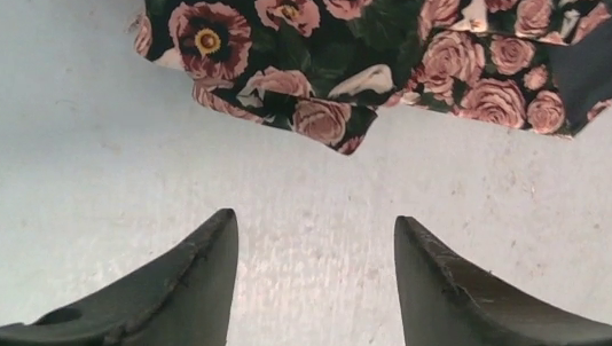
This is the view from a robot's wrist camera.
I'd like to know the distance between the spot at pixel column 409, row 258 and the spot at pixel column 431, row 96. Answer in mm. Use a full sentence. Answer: The spot at pixel column 409, row 258 and the spot at pixel column 431, row 96 sit about 111 millimetres from each other.
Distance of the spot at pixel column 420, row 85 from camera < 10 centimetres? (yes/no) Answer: No
